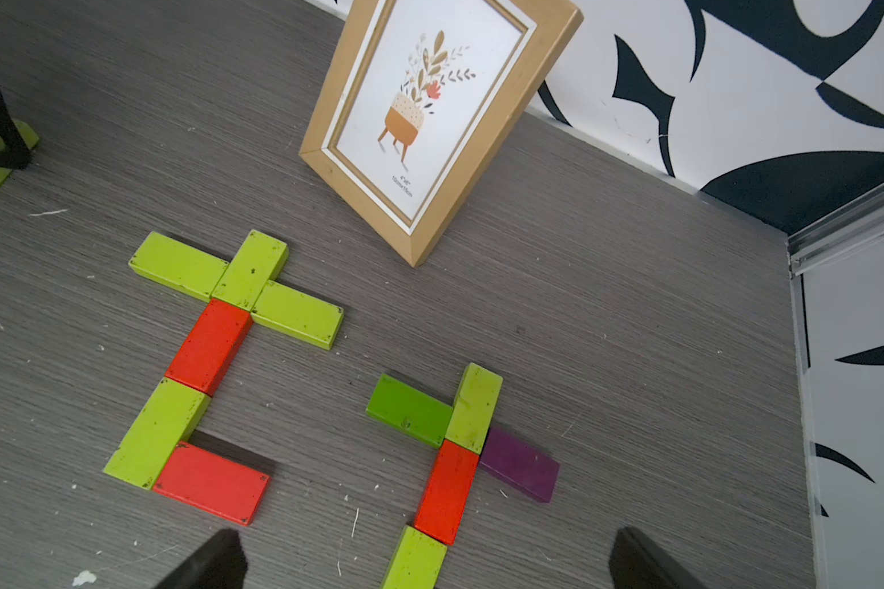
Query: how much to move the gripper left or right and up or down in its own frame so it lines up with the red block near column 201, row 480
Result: 145 millimeters left, then 96 millimeters down.
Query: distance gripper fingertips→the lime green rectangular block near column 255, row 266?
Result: 255 millimeters.
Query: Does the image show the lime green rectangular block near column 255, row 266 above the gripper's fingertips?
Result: Yes.
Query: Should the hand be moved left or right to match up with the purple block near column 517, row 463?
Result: Right.
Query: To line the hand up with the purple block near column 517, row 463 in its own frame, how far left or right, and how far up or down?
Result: 59 millimeters right, then 121 millimeters down.
